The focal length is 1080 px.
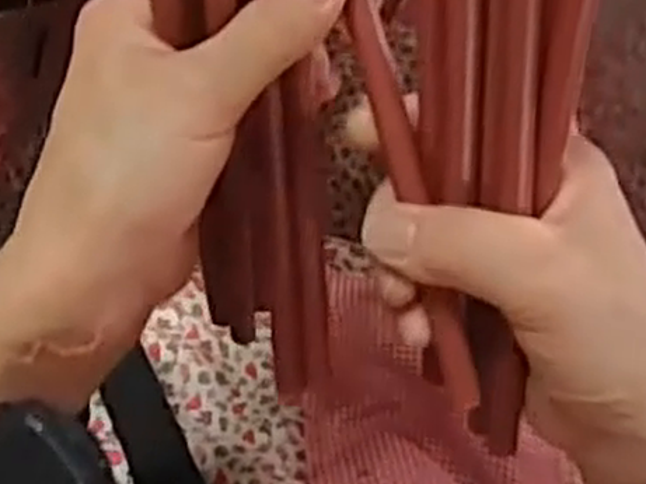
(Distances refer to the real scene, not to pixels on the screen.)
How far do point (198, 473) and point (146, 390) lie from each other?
0.161 ft

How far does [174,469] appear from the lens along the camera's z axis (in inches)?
17.10

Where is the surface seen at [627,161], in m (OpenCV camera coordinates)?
(0.327, -0.088, 1.166)

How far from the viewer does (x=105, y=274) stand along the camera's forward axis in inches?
11.36

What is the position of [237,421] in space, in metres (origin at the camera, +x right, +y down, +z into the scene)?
(-0.038, 0.080, 0.492)

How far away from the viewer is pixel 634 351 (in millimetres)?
300

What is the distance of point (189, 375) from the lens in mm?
497

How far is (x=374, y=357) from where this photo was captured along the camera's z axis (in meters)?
0.486

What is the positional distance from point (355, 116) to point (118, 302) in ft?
0.288

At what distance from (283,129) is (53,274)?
0.086m

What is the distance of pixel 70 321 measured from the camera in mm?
287

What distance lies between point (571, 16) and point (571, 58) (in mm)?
12

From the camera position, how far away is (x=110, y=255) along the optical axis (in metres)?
0.288

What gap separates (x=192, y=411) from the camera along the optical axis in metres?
0.490

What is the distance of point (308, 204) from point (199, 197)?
49 millimetres

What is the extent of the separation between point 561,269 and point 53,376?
0.140 metres

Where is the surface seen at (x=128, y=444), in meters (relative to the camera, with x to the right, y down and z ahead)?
(-0.079, 0.081, 0.444)

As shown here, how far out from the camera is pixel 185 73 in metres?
0.290
